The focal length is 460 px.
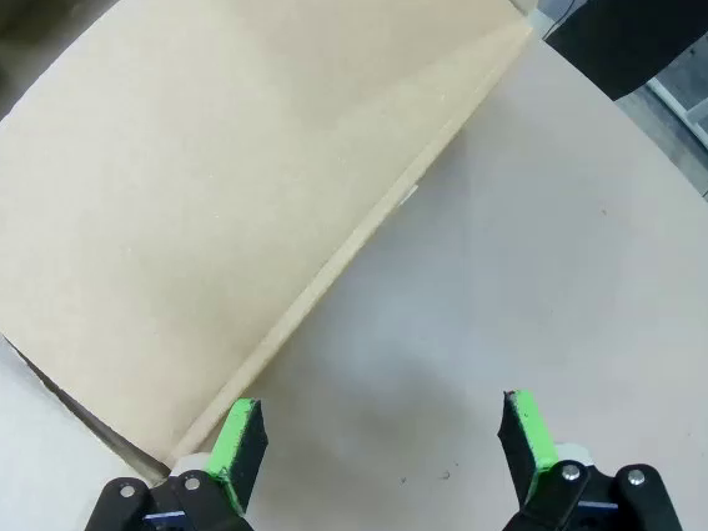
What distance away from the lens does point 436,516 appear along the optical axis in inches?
8.95

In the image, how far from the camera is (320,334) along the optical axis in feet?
0.804

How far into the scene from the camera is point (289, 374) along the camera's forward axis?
24.2cm

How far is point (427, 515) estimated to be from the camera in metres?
0.227

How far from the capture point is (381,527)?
22.6cm

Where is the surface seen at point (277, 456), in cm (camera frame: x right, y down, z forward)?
(-4.2, 10.5, 23.4)

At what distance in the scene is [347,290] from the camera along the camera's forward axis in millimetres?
249

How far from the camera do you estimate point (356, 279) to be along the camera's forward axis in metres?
0.250

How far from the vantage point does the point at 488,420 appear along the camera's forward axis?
0.235 metres

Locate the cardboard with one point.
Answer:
(210, 183)
